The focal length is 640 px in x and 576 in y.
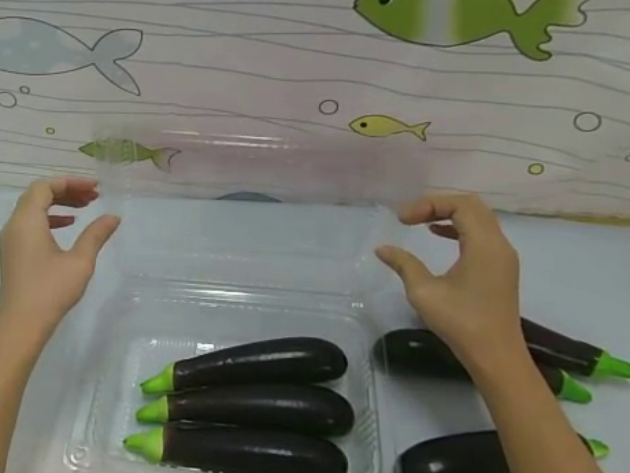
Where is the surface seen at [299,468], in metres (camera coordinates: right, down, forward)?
(-0.014, 0.190, 0.495)

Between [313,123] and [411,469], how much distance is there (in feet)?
1.079

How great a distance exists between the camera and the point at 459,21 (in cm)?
55.0

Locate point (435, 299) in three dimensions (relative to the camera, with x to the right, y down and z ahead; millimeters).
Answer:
(75, 46, 465)

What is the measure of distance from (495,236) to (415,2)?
0.695 ft

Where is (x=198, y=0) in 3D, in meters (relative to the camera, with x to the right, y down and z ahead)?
(-0.092, -0.212, 0.508)

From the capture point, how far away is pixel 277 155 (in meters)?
0.649

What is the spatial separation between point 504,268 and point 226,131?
28.6cm

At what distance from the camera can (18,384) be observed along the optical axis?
37.9cm

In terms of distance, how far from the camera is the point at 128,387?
1.721 ft

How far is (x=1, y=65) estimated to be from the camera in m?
0.527

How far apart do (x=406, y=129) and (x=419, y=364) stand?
0.230m

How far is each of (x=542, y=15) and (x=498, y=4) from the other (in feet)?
0.123

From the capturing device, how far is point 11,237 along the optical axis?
40.0cm

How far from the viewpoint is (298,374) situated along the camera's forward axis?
1.746 feet

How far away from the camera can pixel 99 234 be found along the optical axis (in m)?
0.439

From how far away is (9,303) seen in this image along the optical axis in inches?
15.16
